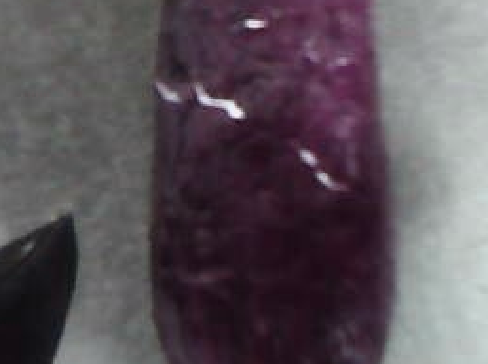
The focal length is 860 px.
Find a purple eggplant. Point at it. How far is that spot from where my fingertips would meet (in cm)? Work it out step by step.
Where the fingertips would meet: pixel (368, 241), depth ≈ 13.3 cm
Purple eggplant: pixel (272, 232), depth ≈ 12.4 cm
Forward = object depth - fingertip depth = 12.4 - 13.3 = -0.9 cm
Right of the fingertips ≈ -1.4 cm
Down from the fingertips ≈ -0.3 cm
Distance = sqrt(forward^2 + right^2 + down^2) = sqrt((-0.9)^2 + (-1.4)^2 + (-0.3)^2) = 1.7 cm
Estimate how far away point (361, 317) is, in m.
0.128
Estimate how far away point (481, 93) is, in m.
0.166
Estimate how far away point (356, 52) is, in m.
0.134
